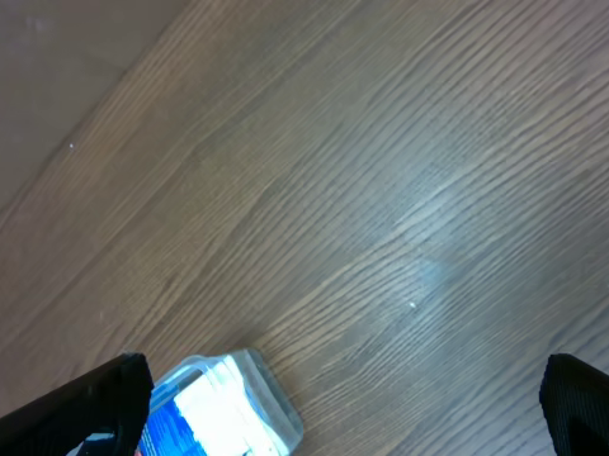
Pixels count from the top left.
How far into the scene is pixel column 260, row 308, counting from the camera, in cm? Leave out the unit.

45.3

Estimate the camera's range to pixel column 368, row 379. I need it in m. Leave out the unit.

0.403

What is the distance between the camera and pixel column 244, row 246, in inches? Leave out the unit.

18.3

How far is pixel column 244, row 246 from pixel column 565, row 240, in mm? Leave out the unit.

320

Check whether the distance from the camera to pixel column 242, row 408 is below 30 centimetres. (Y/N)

N

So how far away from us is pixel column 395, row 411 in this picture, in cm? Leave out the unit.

39.1

